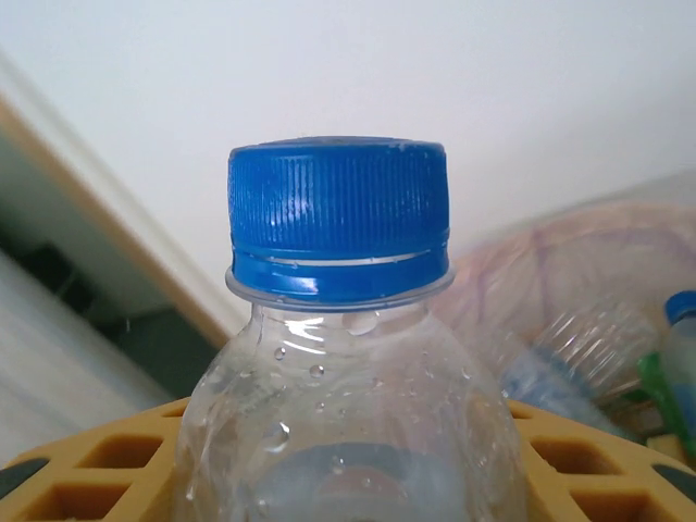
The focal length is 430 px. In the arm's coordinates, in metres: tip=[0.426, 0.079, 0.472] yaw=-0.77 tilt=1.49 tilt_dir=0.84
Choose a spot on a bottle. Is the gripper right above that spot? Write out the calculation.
Bottle: at (346, 408)
Spot straight below the gripper: (348, 412)
Error right in the image ≈ 0.012 m
Error up in the image ≈ -0.019 m
Image right, in the arm's axes = (cos(yaw), sin(yaw)) = (cos(-0.77), sin(-0.77)) = (0.718, -0.696)
Image up, in the arm's axes = (-sin(yaw), cos(yaw)) = (0.696, 0.718)
Move = error right × image right + error up × image up = 0.012 × (0.718, -0.696) + (-0.019) × (0.696, 0.718) = (-0.005, -0.022) m
New position = tip + move = (0.426, 0.079) + (-0.005, -0.022) = (0.421, 0.057) m
Length of the move = √((-0.005)² + (-0.022)²) = 0.023 m
Lined up (within 0.02 m)? 0.023 ≥ 0.02, so no
